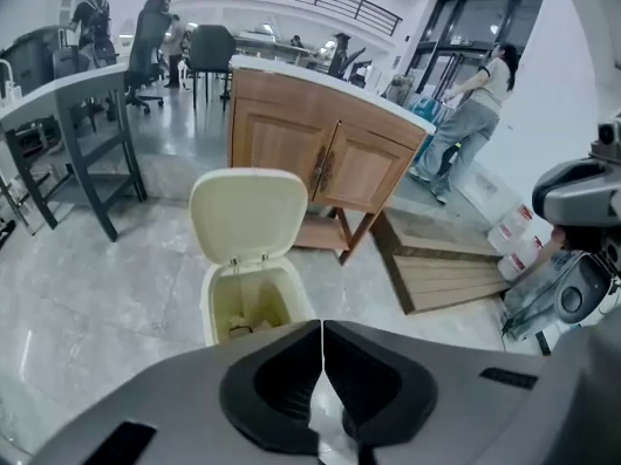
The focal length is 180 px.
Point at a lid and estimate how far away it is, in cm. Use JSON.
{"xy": [246, 212], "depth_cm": 26.6}
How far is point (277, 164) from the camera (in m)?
0.499
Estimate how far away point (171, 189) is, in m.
0.866
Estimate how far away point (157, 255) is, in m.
0.669
